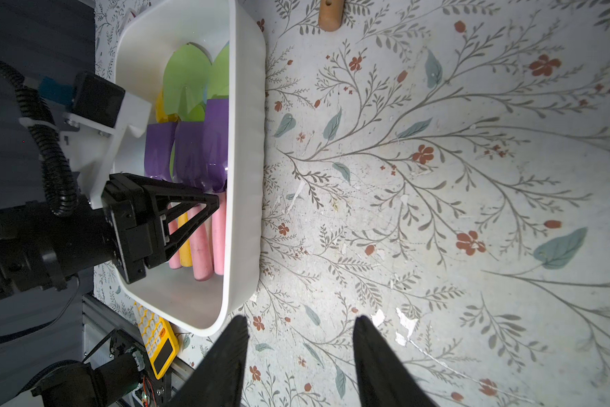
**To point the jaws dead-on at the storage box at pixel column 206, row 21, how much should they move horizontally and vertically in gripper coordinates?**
12.1 centimetres to the left, then 14.3 centimetres up.

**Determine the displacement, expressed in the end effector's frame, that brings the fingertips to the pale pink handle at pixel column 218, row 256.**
11.8 centimetres to the left, then 12.2 centimetres down, then 18.8 centimetres forward.

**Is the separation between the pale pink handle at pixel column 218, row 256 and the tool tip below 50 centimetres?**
Yes.

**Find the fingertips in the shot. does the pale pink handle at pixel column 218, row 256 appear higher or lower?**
Higher.

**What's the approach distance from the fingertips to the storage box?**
28.2 centimetres.

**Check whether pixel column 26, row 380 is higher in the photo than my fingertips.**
No.

